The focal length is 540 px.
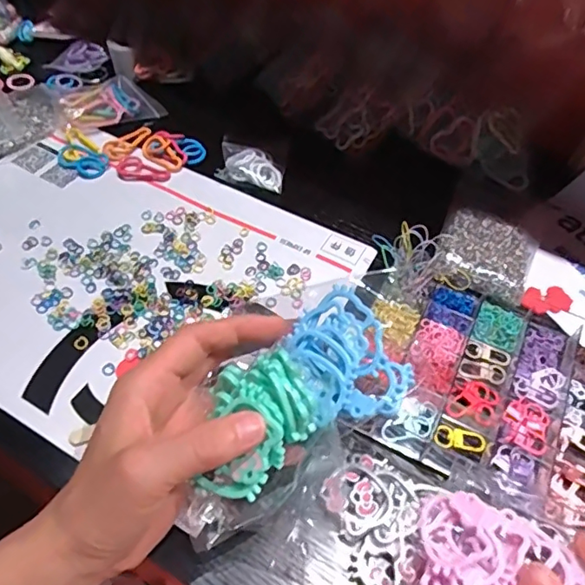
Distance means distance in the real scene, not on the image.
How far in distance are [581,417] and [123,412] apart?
0.932ft

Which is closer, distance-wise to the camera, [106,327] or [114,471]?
[114,471]

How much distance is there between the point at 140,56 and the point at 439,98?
0.968 ft

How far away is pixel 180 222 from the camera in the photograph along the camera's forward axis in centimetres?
43.6

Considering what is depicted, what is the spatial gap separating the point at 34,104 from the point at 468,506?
489 millimetres

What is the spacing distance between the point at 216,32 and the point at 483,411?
446mm

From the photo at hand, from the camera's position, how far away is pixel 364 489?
1.017 ft

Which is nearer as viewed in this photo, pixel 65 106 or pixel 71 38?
pixel 65 106

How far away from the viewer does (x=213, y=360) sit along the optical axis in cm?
30.9

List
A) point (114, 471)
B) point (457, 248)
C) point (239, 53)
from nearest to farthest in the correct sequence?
point (114, 471)
point (457, 248)
point (239, 53)

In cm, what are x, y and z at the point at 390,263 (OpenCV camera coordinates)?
(7.2, -2.1, 39.9)

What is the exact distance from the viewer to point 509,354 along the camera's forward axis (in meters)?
0.375

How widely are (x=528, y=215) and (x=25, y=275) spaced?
0.406 meters

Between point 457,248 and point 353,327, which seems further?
point 457,248

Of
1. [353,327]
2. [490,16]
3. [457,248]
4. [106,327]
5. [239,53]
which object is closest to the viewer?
[353,327]

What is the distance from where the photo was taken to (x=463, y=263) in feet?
1.346

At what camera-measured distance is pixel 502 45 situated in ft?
1.537

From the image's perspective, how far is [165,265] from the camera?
41.1 centimetres

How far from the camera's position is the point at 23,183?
457mm

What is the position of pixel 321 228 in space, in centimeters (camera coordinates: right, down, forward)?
(2.3, -5.1, 42.9)

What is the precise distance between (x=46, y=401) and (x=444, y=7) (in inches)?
17.44

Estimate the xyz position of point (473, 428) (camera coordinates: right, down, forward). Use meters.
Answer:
(0.114, 0.086, 0.342)

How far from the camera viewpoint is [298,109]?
51.4 centimetres
